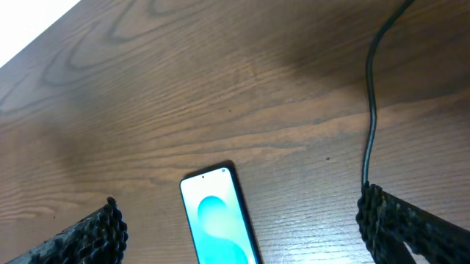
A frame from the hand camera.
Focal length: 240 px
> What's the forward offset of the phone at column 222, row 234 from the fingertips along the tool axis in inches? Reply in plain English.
The fingertips would draw level with the phone after a forward move of 4.7 inches.
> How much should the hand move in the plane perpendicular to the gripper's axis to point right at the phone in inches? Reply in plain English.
You point straight at the phone after moving 0.5 inches left and 5.6 inches down.
